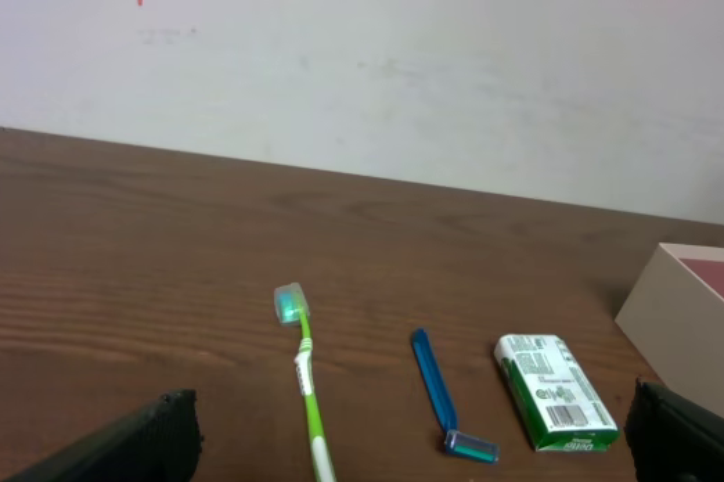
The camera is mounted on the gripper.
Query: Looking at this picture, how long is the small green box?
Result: 87 mm.
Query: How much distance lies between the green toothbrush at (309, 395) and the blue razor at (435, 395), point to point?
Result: 85 mm.
